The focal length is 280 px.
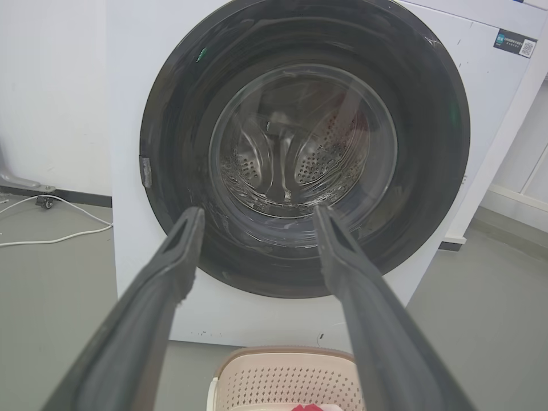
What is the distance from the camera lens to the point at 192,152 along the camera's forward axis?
1.393ft

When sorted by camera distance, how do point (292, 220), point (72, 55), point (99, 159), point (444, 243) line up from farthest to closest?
point (444, 243)
point (99, 159)
point (72, 55)
point (292, 220)

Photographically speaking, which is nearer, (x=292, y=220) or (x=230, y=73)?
(x=230, y=73)

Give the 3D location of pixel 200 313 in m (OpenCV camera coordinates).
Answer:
(-0.158, 0.230, 0.598)

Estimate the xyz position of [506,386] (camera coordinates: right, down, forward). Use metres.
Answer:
(0.603, 0.470, 0.724)

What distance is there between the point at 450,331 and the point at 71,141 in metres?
1.43

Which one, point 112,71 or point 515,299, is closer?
point 112,71

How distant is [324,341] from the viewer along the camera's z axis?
663mm

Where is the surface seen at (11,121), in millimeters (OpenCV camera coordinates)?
(-941, -302, 936)

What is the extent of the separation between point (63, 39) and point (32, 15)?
109 mm

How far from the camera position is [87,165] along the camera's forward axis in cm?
103.9

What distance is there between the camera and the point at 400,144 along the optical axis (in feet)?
1.44

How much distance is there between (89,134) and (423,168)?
1.07 metres

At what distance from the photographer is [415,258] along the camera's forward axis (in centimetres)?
56.2

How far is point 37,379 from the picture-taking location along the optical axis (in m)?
0.53

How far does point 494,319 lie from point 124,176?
1178mm

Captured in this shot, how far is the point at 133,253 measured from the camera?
51.6cm

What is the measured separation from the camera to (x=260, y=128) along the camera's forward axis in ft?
1.51

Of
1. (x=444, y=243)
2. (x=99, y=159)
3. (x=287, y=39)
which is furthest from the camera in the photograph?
(x=444, y=243)

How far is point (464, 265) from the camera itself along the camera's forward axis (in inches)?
48.36

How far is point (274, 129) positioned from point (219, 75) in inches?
5.06

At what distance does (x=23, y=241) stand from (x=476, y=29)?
1250mm
